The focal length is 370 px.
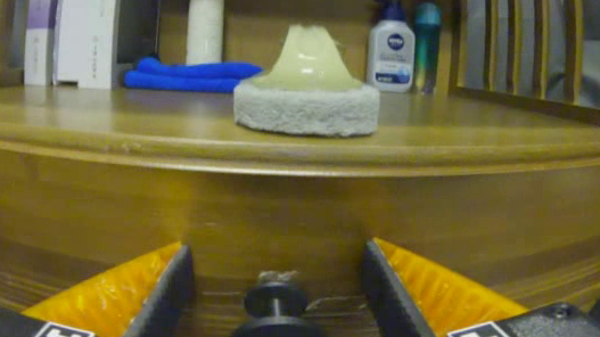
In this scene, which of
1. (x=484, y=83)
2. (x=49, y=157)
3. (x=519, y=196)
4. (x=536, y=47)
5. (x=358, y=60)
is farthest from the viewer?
(x=358, y=60)

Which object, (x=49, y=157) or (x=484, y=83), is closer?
(x=49, y=157)

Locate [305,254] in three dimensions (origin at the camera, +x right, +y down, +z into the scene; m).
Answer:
(0.003, 0.042, 0.151)

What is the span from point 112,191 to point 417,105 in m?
0.28

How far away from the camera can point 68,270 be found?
14.6 centimetres

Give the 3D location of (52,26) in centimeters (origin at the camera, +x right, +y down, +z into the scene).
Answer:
(-24.2, -14.7, 27.1)

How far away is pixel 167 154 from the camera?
0.14 m

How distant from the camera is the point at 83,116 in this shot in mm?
166

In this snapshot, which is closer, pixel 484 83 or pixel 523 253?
pixel 523 253

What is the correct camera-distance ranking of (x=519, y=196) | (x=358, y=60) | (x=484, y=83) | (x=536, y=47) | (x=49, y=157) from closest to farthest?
(x=49, y=157) < (x=519, y=196) < (x=536, y=47) < (x=484, y=83) < (x=358, y=60)

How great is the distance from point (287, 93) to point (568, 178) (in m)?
0.16

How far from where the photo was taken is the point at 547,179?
155 mm

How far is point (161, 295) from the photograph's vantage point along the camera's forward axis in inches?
4.28

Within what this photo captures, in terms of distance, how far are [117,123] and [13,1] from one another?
24.9 centimetres

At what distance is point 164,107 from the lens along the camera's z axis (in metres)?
0.22

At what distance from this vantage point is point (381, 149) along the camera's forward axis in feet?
0.49

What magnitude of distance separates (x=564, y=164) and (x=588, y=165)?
2.1cm

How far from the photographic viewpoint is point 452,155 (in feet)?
0.50

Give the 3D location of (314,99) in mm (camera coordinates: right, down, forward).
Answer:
(6, -34, 155)

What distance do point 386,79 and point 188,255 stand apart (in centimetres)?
39.1

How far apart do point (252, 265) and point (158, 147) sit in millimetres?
68

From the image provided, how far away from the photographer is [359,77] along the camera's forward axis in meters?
0.48
